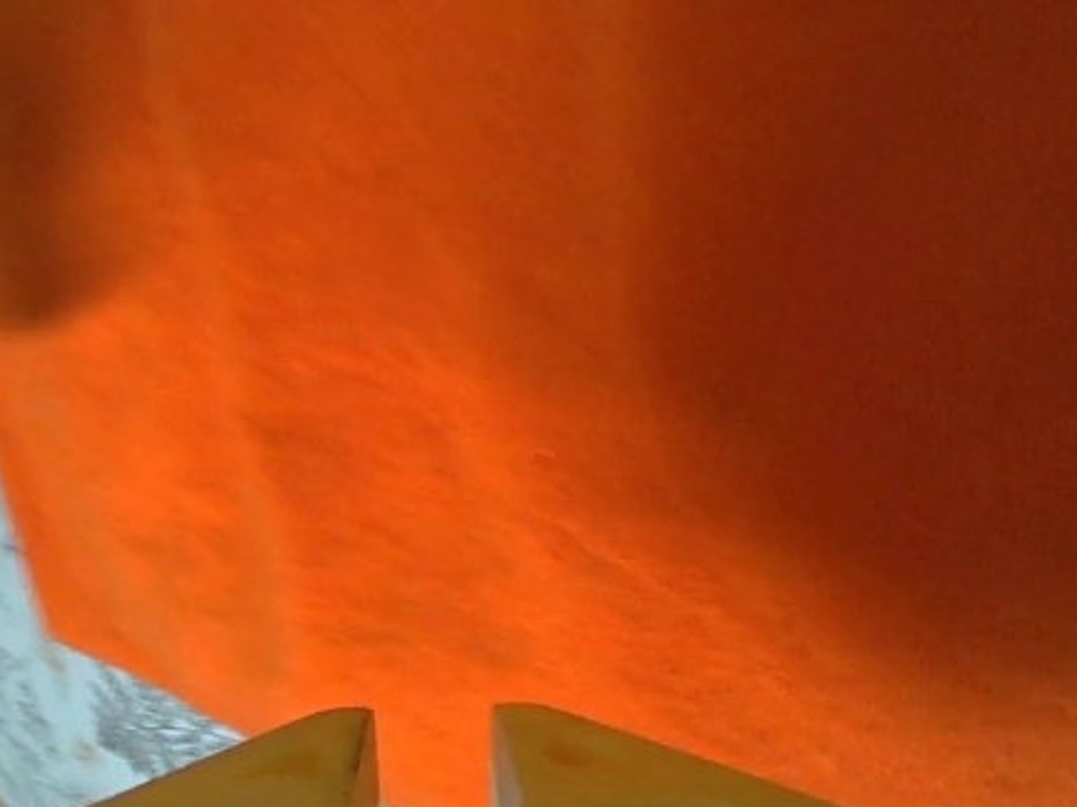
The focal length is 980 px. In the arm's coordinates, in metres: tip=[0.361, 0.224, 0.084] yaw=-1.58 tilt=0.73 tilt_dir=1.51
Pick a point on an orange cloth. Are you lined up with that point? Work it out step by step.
Orange cloth: pixel (590, 248)
Where the gripper would land if lowered vertically: (691, 528)
Error right in the image ≈ -0.016 m
Error up in the image ≈ 0.036 m
Image right, in the arm's axes = (cos(yaw), sin(yaw)) = (cos(-1.58), sin(-1.58)) = (-0.009, -1.000)
Image up, in the arm's axes = (-sin(yaw), cos(yaw)) = (1.000, -0.009)
Move = error right × image right + error up × image up = -0.016 × (-0.009, -1.000) + 0.036 × (1.000, -0.009) = (0.036, 0.016) m
New position = tip + move = (0.361, 0.224) + (0.036, 0.016) = (0.397, 0.240) m
Distance to move = √(0.036² + 0.016²) = 0.039 m
Lined up (within 0.02 m)? 0.039 ≥ 0.02, so no
